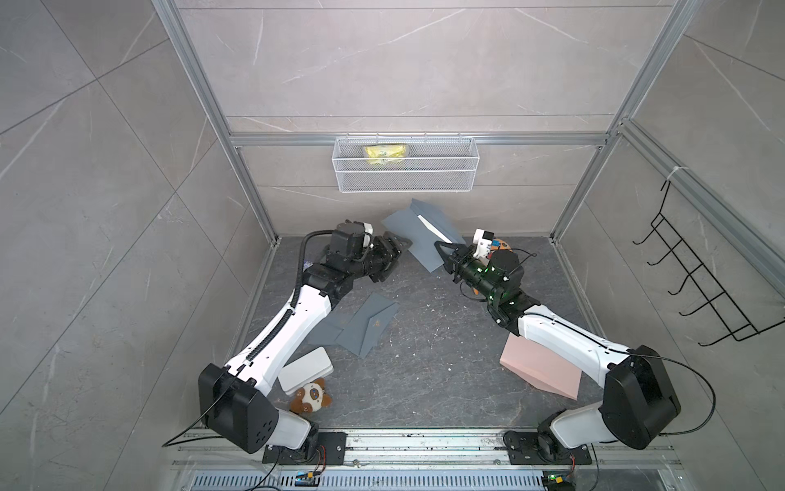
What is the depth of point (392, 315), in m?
1.001
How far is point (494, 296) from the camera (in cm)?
65.0
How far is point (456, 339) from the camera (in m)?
0.947
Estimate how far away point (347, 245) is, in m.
0.569
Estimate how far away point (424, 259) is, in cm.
74.2
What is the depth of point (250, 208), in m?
1.114
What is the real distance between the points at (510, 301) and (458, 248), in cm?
17.4
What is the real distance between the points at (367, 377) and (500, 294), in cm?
47.4
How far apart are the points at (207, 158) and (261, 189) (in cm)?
25.7
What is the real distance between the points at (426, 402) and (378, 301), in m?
0.353
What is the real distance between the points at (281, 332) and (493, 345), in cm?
68.5
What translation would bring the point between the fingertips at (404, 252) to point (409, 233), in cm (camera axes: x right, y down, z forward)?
1.1, -5.0, 3.4
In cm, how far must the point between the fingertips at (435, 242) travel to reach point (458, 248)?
6.8
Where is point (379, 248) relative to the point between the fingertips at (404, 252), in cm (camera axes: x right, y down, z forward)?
-6.0, -0.5, -8.5
